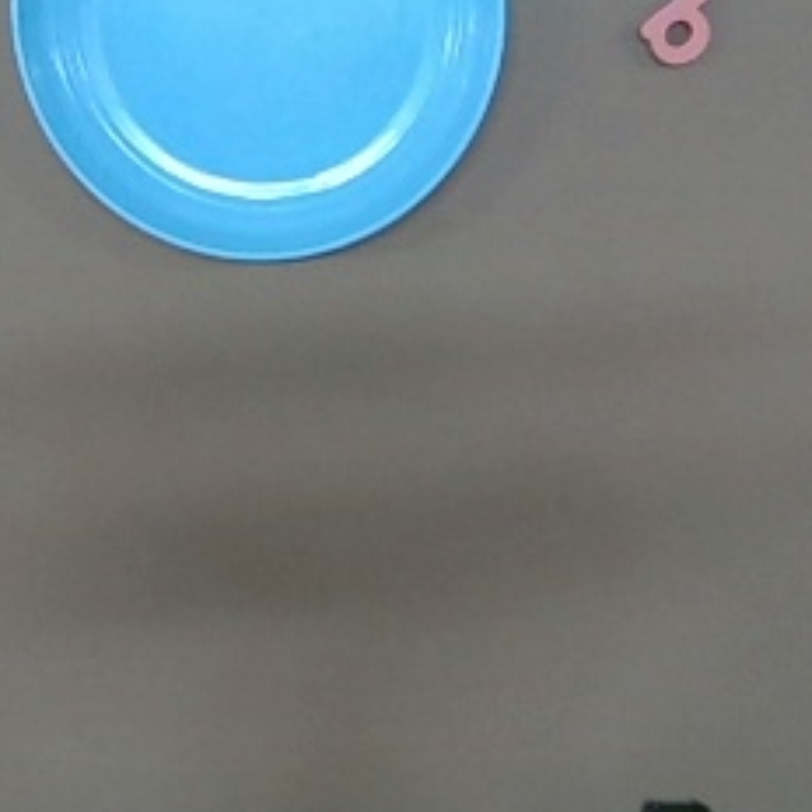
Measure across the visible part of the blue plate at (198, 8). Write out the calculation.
Real size ≈ 19.7 cm
Opposite edges: (15, 8), (505, 8)
Apparent size = 505 − 15 = 490 px
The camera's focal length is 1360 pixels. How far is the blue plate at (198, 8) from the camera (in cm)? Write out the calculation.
Depth = focal length × real size / apparent size = 1360 × 19.7 / 490 = 54.7 cm
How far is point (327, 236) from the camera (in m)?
0.567
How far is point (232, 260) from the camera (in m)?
0.590
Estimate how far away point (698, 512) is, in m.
0.613
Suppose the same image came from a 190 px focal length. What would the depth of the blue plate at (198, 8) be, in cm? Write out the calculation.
Depth = focal length × real size / apparent size = 190 × 19.7 / 490 = 7.6 cm
